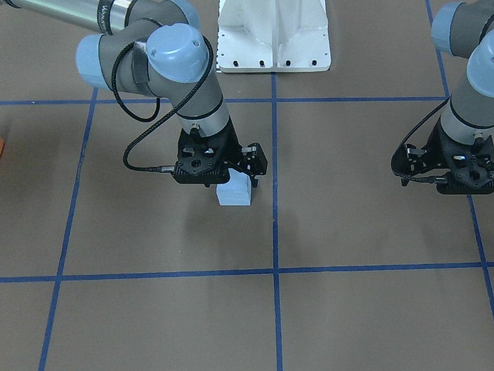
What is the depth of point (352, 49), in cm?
107.3
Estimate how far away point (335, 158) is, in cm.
94.3
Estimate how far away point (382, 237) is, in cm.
87.4
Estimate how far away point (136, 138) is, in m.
0.934
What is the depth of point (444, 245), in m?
0.876
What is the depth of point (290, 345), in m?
0.780
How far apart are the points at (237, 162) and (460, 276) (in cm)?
47.0
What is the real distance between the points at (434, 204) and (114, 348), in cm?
66.2
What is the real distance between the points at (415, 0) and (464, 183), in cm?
74.1
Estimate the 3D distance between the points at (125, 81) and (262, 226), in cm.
37.3
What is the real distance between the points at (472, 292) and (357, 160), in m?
0.348
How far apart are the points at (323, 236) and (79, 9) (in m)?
0.563
